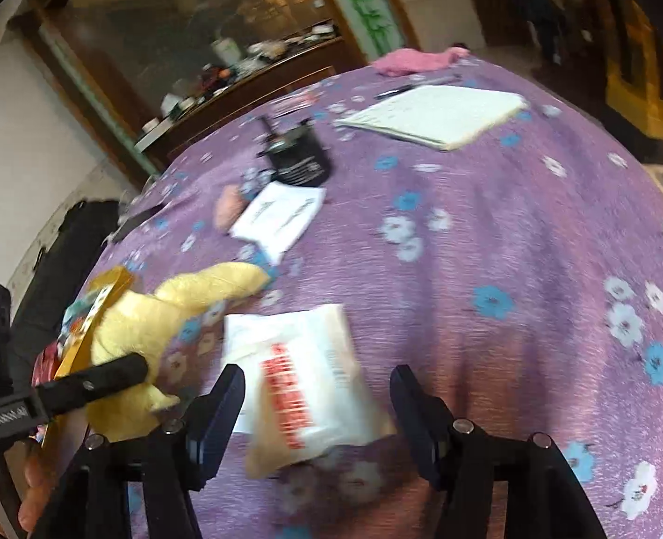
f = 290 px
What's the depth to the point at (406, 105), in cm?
33.7 cm or so.
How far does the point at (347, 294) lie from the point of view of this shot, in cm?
17.6 cm.
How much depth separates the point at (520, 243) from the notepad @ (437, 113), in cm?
Estimated 13.9 cm.
